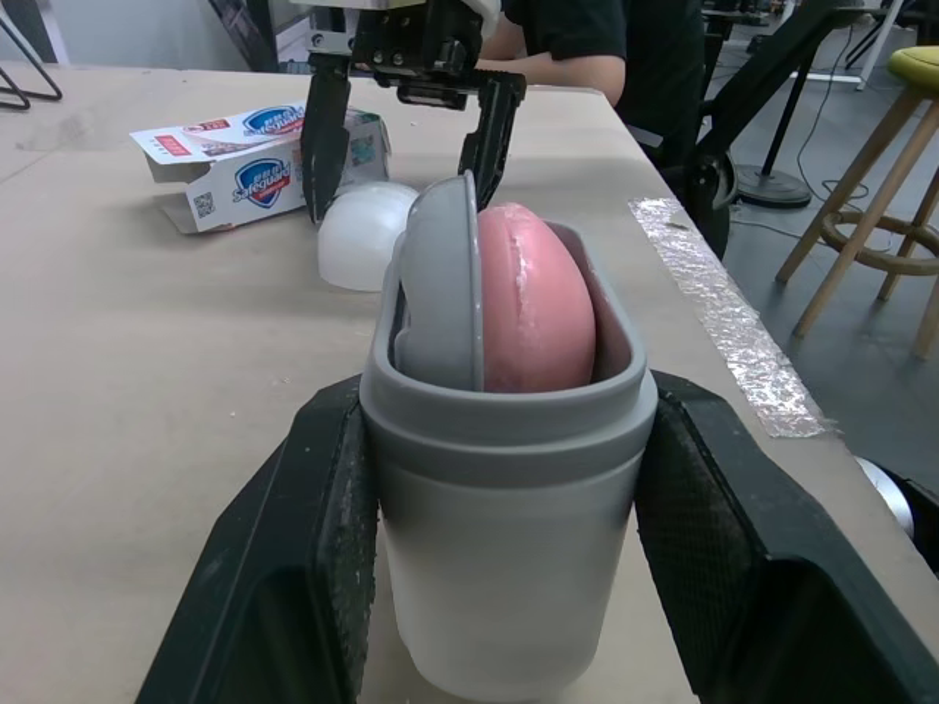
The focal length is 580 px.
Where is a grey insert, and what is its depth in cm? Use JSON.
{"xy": [442, 285], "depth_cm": 7.7}
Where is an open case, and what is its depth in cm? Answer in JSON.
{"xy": [505, 484], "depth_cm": 6.9}
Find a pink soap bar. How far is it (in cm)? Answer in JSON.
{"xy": [536, 299], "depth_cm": 7.8}
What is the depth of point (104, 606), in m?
0.137
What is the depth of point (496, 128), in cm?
25.3
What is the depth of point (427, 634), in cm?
9.3
